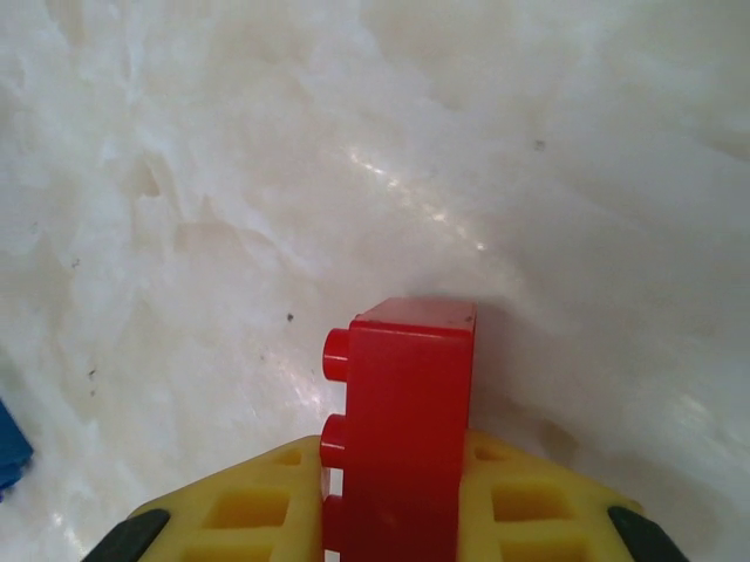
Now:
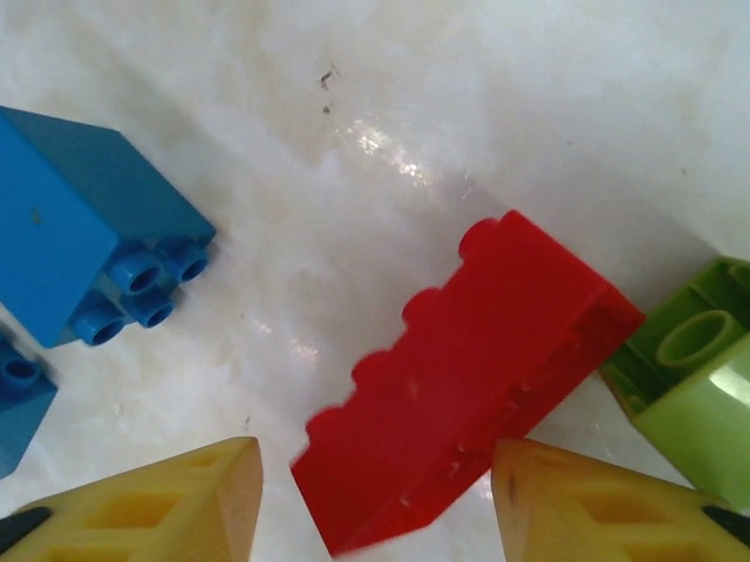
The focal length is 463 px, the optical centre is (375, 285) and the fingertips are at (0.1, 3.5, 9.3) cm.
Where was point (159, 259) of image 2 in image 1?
out of view
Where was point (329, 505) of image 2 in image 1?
out of view
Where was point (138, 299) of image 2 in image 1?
out of view
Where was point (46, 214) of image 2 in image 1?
out of view
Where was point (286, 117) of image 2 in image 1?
[72, 390]
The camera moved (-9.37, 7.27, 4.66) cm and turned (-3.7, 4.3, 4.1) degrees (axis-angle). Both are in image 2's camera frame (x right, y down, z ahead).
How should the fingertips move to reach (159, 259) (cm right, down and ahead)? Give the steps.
Match in image 1: out of view, so can't triangulate
Depth by eye ≈ 9.8 cm
Right of the camera = (x - centre x) · depth / focal length = (159 - 375) · 9.8 / 463 = -4.6 cm
Down from the camera = (y - centre y) · depth / focal length = (259 - 285) · 9.8 / 463 = -0.6 cm
Offset = (right, down, depth) - fingertips = (-4.6, -0.6, 9.8) - (0.1, 3.5, 9.3) = (-4.7, -4.1, 0.5) cm
Between the fingers? no
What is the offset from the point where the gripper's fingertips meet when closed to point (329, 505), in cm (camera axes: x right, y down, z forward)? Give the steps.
Match in image 1: out of view, so can't triangulate
Depth by eye ≈ 8.4 cm
Right of the camera = (x - centre x) · depth / focal length = (329 - 375) · 8.4 / 463 = -0.8 cm
Down from the camera = (y - centre y) · depth / focal length = (505 - 285) · 8.4 / 463 = 4.0 cm
Offset = (right, down, depth) - fingertips = (-0.8, 4.0, 8.4) - (0.1, 3.5, 9.3) = (-0.9, 0.5, -0.9) cm
Between the fingers? yes
